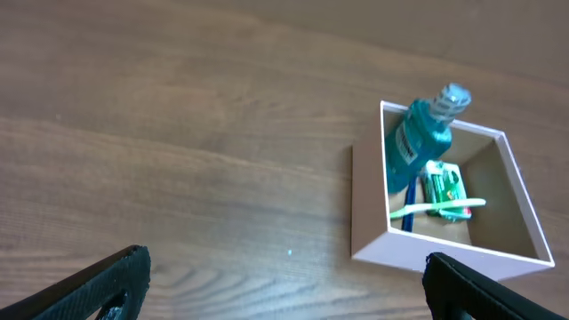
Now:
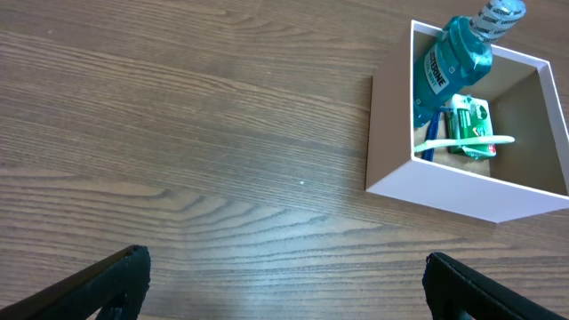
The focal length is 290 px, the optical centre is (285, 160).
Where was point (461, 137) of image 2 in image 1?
[437, 201]
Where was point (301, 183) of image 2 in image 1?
[289, 252]
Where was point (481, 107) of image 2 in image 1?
[452, 172]
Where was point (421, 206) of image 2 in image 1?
[406, 270]
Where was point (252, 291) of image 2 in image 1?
out of view
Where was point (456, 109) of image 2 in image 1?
[430, 175]
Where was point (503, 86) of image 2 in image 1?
[469, 153]
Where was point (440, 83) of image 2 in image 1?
[410, 155]
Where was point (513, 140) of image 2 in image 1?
[484, 202]
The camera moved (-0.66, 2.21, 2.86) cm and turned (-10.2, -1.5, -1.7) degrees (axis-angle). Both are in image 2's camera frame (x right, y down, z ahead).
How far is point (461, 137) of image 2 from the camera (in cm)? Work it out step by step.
In image 1: (437, 201)
Lens distortion: small
Corrected for the turn = (437, 201) rotated by (10.2, 1.5, 1.7) degrees = (445, 154)
Parallax in y = 154 - 137 = 17 px
Pixels from centre = 154 - 160 = -6 px
Depth = (focal length * move down - pixels from centre * move ahead) / parallax = (290 * 2.21 - (-6) * 2.86) / 17 = (640.9 - (-17.16)) / 17 = 658.06 / 17 = 38.7 cm
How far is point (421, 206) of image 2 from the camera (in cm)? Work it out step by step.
In image 1: (406, 270)
Lens distortion: small
Corrected for the turn = (406, 270) rotated by (10.2, 1.5, 1.7) degrees = (406, 218)
Parallax in x = 406 - 421 = -15 px
Pixels from centre = 406 - 285 = 121 px
Depth = (focal length * move right - pixels from centre * move ahead) / parallax = (290 * (-0.66) - 121 * 2.86) / (-15) = (-191.4 - 346.06) / (-15) = -537.46 / (-15) = 35.8 cm
